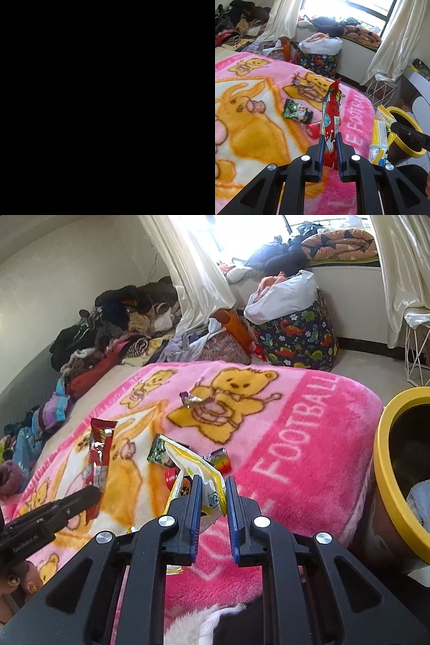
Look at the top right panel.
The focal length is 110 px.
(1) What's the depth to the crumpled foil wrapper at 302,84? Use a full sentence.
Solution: Along the camera's viewing axis, the crumpled foil wrapper at 302,84 is 13.4 in out.
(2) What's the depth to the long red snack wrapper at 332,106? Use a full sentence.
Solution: Along the camera's viewing axis, the long red snack wrapper at 332,106 is 5.0 in out.
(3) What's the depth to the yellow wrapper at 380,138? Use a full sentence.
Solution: Along the camera's viewing axis, the yellow wrapper at 380,138 is 6.3 in out.
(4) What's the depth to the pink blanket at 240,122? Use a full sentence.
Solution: Along the camera's viewing axis, the pink blanket at 240,122 is 7.5 in out.
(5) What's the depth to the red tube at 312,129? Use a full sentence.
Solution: Along the camera's viewing axis, the red tube at 312,129 is 9.0 in out.
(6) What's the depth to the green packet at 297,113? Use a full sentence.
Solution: Along the camera's viewing axis, the green packet at 297,113 is 10.1 in out.
